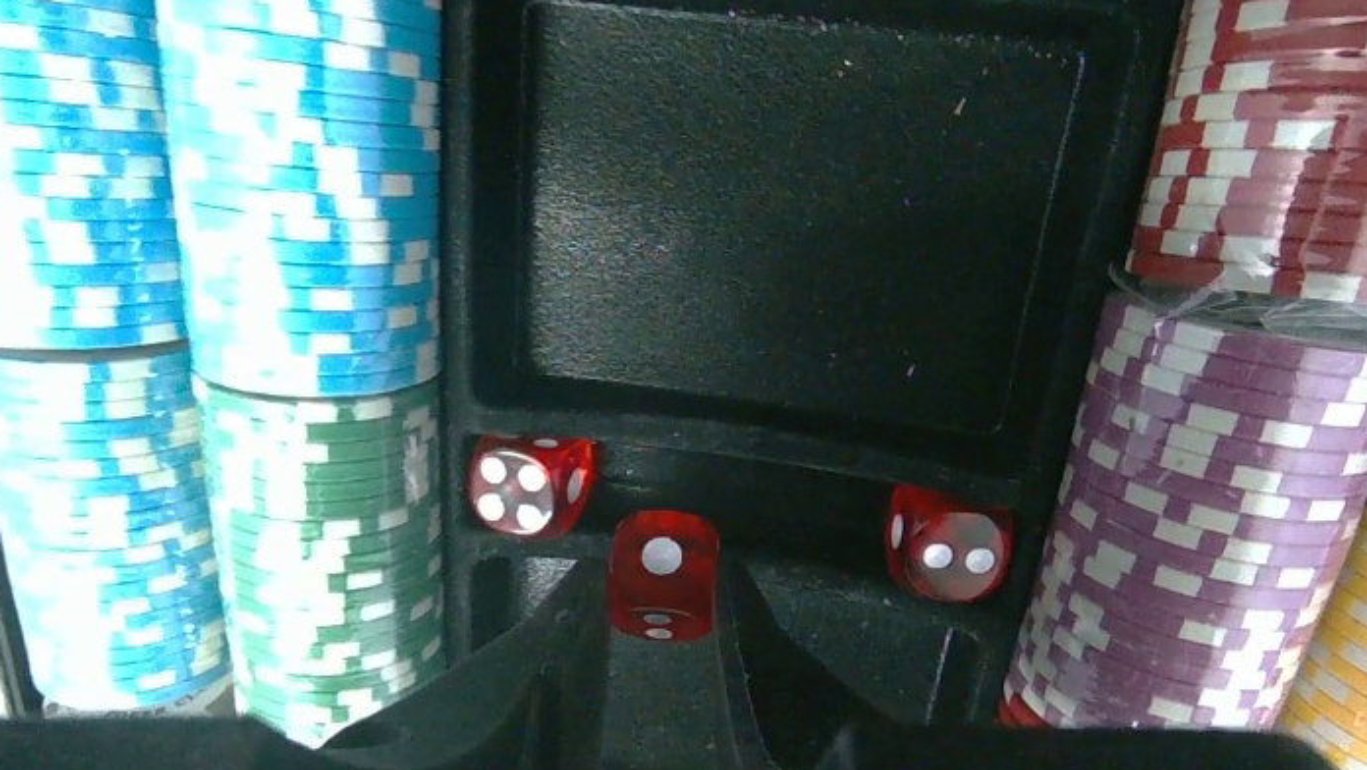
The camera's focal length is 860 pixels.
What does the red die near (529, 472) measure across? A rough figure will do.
21 millimeters
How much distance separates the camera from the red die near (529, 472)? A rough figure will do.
Around 150 millimeters.
